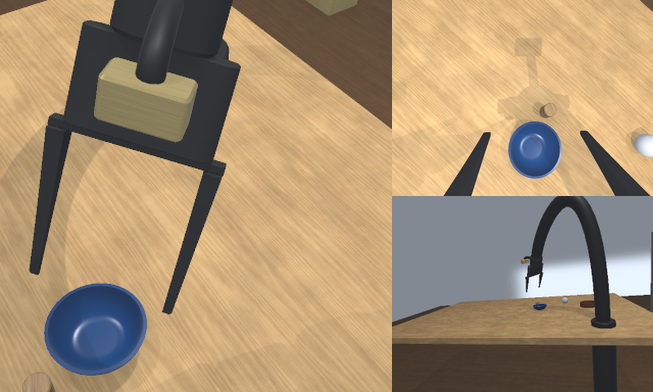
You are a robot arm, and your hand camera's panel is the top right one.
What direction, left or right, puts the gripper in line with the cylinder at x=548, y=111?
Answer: Right.
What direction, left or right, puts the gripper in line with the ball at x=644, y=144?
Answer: Right.
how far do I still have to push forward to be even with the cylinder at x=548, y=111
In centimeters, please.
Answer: 10.2 centimeters.
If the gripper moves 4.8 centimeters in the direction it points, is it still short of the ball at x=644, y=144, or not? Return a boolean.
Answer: True
